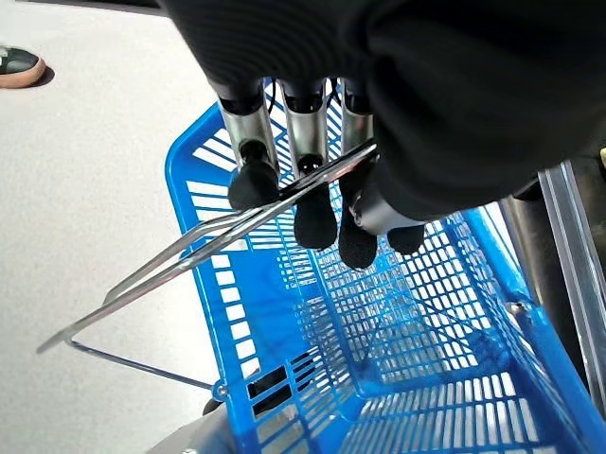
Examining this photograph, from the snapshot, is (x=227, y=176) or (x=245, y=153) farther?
(x=227, y=176)

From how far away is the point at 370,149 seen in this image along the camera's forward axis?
4.55 inches

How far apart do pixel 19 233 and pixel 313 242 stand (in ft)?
2.44

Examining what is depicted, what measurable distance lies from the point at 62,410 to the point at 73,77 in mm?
813

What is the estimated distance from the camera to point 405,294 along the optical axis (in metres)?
0.41

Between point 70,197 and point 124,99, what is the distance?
32.0cm

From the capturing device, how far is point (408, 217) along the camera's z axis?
0.09 meters

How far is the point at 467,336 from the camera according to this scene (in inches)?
14.63

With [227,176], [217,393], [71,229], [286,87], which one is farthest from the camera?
[71,229]

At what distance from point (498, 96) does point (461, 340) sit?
0.39 m

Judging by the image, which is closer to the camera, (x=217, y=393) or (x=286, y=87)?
(x=286, y=87)

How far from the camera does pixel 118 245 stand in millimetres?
620

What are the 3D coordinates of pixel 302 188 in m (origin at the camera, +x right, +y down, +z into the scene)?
(-0.003, -0.022, 0.118)

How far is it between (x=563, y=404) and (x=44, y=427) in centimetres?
67.8

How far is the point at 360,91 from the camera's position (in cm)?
10.9

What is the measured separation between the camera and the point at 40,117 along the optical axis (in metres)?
0.71

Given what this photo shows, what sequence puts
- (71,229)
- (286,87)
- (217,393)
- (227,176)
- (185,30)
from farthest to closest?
(71,229)
(227,176)
(217,393)
(286,87)
(185,30)

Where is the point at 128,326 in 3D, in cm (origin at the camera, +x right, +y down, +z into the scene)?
(-33.9, 15.6, 55.6)

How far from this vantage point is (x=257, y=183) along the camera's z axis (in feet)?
0.37

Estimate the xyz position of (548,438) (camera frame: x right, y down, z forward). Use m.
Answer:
(0.170, 0.139, 0.209)

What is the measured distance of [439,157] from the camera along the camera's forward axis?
0.200ft

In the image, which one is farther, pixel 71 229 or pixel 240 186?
pixel 71 229

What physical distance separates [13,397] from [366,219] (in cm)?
67.7
